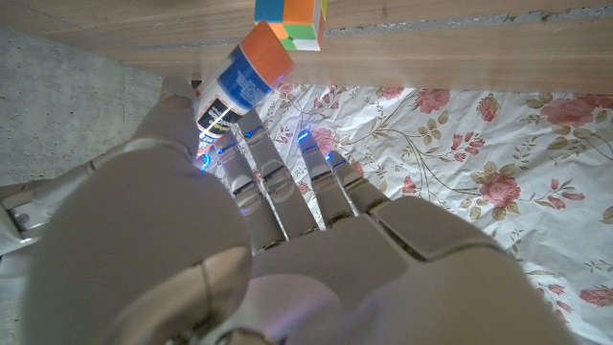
I want to know how far the spot at 481,220 is from the camera. Use a full sentence. -> The distance from the camera to the spot at 481,220 is 41.7 centimetres.
Need depth of the spot at 391,99 from the camera. Use a full sentence. -> Looking through the camera, the spot at 391,99 is about 49.3 centimetres away.
What's the depth of the spot at 499,237 in this frame? Use a full sentence. -> Seen from the camera, the spot at 499,237 lies at a depth of 40.6 centimetres.
Estimate the camera's range to the spot at 505,148. Tell me briefly. -> The depth of the spot at 505,148 is 40.0 centimetres.
For this photo, is the spot at 351,97 or the spot at 499,106 closer to the camera? Use a full sentence. -> Comparing the spot at 351,97 with the spot at 499,106, the nearer to the camera is the spot at 499,106.
